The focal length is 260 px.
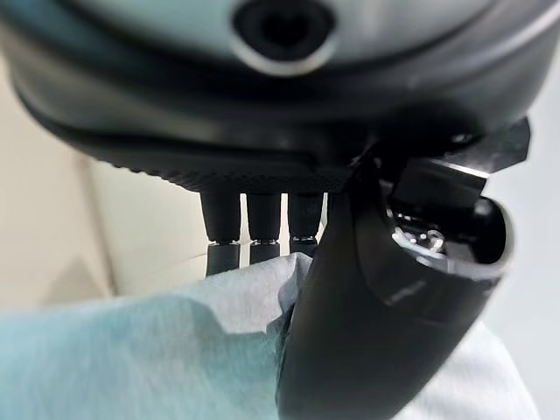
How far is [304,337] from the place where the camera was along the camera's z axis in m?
0.09

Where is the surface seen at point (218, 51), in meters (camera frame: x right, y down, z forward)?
(-0.014, -0.032, 0.049)

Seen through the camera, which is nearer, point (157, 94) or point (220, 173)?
point (157, 94)

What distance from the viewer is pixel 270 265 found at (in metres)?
0.13

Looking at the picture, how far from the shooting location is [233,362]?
11.9 centimetres

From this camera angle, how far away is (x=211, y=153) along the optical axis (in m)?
0.07

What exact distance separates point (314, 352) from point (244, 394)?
5.0 centimetres

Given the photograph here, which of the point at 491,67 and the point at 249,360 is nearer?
the point at 491,67

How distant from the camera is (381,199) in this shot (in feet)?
0.22

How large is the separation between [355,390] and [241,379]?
5.5 centimetres

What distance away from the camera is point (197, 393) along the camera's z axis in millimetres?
113

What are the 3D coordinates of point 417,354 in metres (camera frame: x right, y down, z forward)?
(0.035, 0.038, 0.075)

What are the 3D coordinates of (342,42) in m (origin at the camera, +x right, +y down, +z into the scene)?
(0.009, -0.032, 0.048)

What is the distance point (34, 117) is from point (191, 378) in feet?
0.35

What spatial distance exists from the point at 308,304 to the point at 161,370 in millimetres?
73

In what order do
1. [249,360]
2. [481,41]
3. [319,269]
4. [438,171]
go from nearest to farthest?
[481,41] < [438,171] < [319,269] < [249,360]

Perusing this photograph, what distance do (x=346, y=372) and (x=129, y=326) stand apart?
91 mm

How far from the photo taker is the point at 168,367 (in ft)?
0.37

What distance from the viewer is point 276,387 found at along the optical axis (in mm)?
115

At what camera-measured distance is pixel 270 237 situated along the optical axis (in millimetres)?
147

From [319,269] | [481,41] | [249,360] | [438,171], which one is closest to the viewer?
[481,41]
